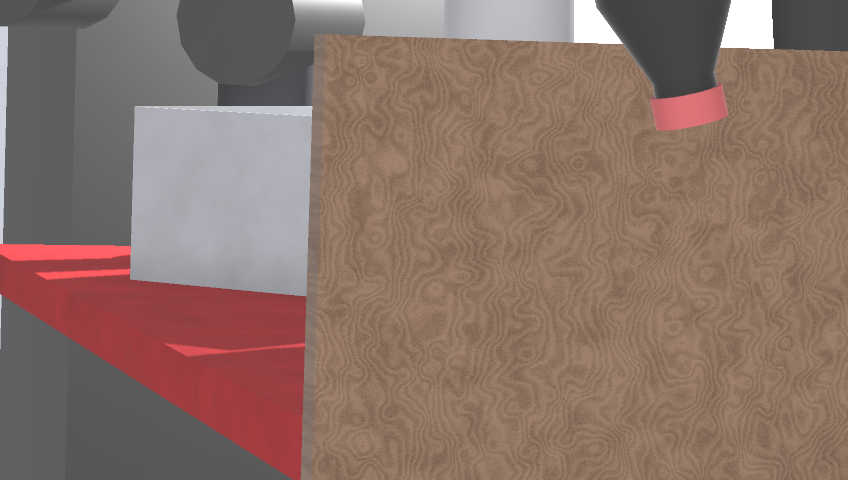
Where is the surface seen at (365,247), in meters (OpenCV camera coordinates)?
(-0.025, 0.003, 1.380)

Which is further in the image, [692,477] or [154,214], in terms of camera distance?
[154,214]

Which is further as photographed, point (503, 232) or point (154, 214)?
point (154, 214)

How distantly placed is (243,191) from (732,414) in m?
0.763

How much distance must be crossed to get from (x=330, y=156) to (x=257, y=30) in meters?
1.010

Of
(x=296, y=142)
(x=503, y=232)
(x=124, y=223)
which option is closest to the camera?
(x=503, y=232)

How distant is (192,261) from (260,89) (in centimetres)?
26.2

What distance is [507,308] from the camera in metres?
1.399

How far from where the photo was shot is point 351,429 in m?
1.384

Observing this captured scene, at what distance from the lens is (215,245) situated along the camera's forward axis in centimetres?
215.6

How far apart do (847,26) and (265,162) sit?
0.572 metres

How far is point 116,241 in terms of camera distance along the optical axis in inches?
156.06

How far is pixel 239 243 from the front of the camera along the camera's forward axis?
214.3 cm

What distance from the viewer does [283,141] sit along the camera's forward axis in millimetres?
2119

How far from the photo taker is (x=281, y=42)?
2362mm

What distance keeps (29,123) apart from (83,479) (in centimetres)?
57.0

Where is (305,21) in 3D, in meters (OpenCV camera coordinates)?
(-0.089, -0.163, 2.370)

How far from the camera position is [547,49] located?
4.578 ft

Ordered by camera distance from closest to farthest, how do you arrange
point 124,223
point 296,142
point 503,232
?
point 503,232, point 296,142, point 124,223

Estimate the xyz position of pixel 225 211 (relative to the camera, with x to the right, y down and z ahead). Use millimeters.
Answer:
(-135, -19, 2150)

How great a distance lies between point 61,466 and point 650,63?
9.160 feet

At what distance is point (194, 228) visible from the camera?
216.6 cm

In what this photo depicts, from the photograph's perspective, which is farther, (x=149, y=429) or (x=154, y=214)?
(x=149, y=429)
